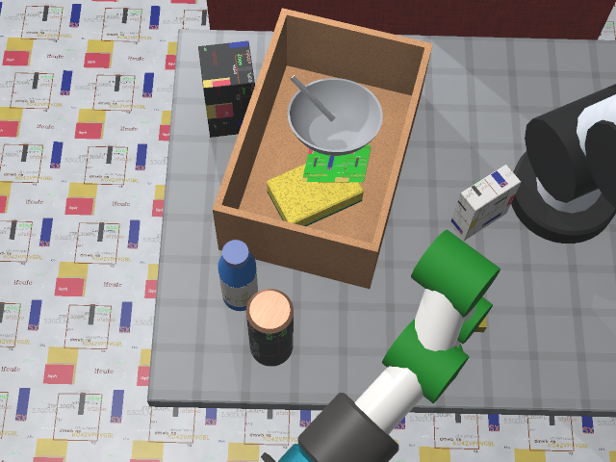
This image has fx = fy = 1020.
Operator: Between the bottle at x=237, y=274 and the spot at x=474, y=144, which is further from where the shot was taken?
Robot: the spot at x=474, y=144
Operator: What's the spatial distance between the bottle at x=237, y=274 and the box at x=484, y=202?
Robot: 31 cm
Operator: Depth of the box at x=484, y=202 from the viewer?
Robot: 124 cm
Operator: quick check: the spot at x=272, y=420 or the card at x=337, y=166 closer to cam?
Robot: the card at x=337, y=166
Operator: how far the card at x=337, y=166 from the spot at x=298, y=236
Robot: 14 cm
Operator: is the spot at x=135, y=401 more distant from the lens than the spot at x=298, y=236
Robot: yes
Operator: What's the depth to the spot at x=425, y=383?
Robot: 87 cm
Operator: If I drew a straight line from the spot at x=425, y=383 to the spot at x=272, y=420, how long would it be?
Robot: 119 cm
